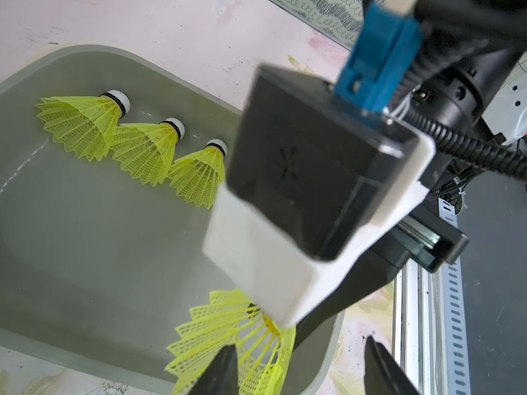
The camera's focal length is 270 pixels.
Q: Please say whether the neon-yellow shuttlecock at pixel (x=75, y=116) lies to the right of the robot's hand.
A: No.
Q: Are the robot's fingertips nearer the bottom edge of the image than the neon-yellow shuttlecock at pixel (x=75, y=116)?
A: Yes.
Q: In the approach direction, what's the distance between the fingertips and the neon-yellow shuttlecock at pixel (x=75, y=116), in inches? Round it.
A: 9 in.
